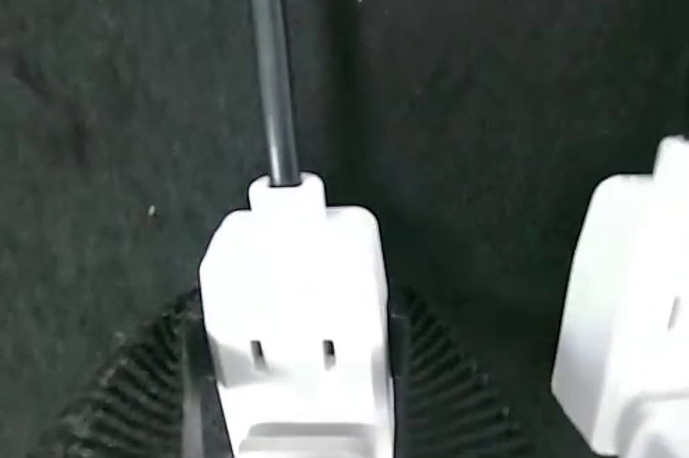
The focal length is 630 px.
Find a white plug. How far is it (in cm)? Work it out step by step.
Position in the image: (291, 270)
Edge pixels: (217, 378), (387, 362)
Apparent size = √((387 − 217)² + (378 − 362)²) = 171 px
True size ≈ 2.9 cm
Depth = focal length × true size ÷ apparent size = 630 × 2.9 ÷ 171 = 10.7 cm
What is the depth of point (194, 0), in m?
0.106
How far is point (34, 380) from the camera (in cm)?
13.6
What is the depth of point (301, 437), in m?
0.110
